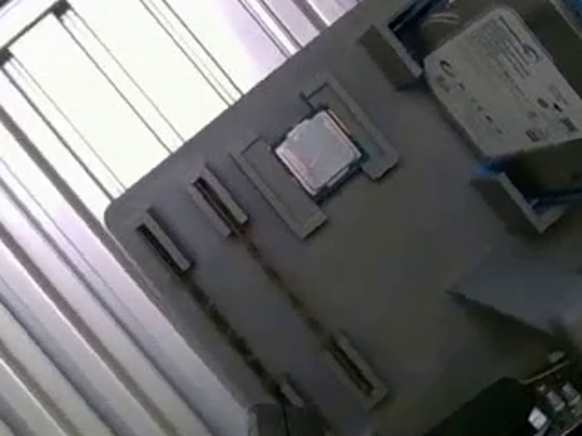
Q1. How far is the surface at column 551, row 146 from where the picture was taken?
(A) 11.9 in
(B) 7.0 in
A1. (A) 11.9 in

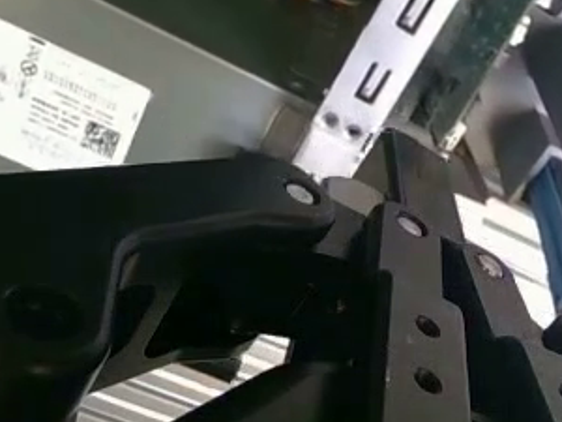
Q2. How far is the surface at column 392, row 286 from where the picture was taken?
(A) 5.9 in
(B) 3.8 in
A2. (B) 3.8 in

